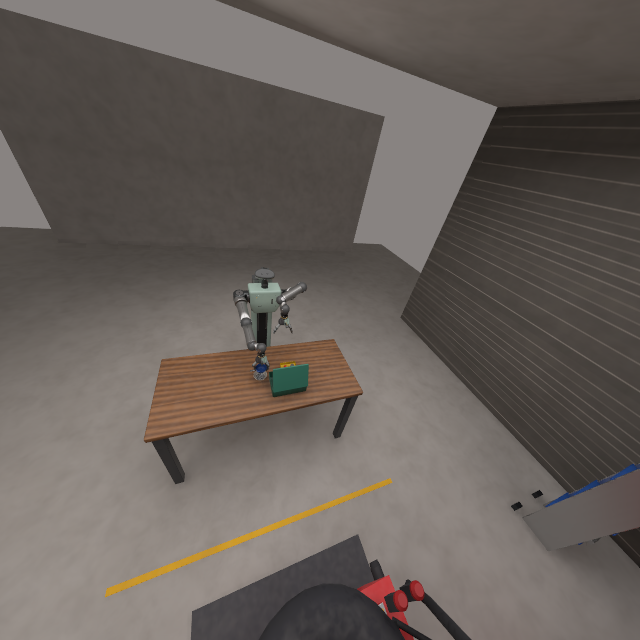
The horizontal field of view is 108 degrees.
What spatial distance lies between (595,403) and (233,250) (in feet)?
21.46

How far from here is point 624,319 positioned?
2.00 meters

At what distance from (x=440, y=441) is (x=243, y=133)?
20.501ft

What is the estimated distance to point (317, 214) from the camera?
6160 millimetres

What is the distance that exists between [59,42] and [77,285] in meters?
3.52

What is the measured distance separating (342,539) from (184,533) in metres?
1.21

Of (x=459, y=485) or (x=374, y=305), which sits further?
(x=374, y=305)

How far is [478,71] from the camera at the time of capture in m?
1.94

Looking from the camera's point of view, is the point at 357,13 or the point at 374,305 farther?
the point at 374,305

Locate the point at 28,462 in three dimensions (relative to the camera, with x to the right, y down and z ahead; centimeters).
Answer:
(-240.4, 117.5, 191.8)

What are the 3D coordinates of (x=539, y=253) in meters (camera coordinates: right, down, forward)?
(2.364, -0.716, 2.505)

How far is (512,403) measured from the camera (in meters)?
2.87

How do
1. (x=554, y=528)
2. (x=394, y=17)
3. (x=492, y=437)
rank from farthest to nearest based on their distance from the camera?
(x=492, y=437) > (x=554, y=528) > (x=394, y=17)

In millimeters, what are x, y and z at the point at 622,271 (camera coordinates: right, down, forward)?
(2587, -415, 1989)

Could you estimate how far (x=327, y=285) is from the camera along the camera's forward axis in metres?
5.20

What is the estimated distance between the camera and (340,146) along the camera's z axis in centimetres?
537.5

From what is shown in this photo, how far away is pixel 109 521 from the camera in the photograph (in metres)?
1.73

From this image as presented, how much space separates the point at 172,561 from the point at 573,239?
4312 mm

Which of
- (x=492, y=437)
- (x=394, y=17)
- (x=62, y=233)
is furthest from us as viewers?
(x=62, y=233)

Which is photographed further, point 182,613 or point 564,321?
point 564,321

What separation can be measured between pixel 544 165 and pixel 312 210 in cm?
460.4

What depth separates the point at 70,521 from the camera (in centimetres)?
169.3

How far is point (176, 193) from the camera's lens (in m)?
4.92
